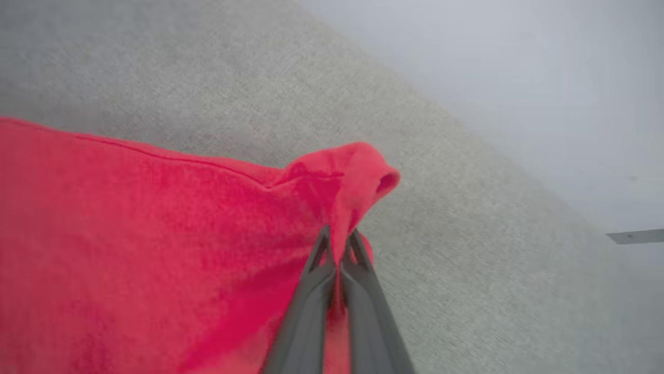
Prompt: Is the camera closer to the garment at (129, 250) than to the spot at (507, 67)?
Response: yes

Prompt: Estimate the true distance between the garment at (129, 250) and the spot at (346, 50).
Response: 22.5 centimetres

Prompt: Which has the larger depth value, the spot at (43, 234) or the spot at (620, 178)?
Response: the spot at (620, 178)

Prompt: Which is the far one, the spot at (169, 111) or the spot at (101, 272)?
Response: the spot at (169, 111)

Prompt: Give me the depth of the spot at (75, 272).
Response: 13.0 centimetres

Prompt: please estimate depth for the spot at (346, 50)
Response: 23.6 centimetres

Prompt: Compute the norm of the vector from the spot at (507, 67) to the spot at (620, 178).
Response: 22.9 centimetres

